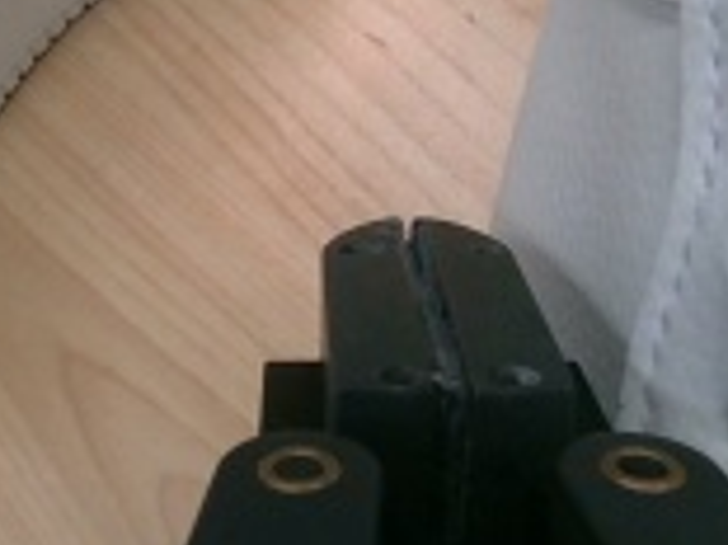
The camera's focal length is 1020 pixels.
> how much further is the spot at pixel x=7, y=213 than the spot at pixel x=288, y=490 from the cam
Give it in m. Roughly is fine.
0.12 meters, approximately.
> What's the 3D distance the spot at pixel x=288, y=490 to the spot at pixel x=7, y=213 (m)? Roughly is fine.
0.14 meters
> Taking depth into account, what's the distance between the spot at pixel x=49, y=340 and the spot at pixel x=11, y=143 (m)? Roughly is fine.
approx 0.04 meters
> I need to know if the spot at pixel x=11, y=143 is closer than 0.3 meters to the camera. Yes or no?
yes
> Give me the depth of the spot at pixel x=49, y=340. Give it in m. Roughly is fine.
The spot at pixel x=49, y=340 sits about 0.18 meters away.
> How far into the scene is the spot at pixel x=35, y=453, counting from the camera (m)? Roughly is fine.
Somewhere near 0.18 meters.
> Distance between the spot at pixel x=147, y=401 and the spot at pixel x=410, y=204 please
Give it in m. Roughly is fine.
It's about 0.06 meters.
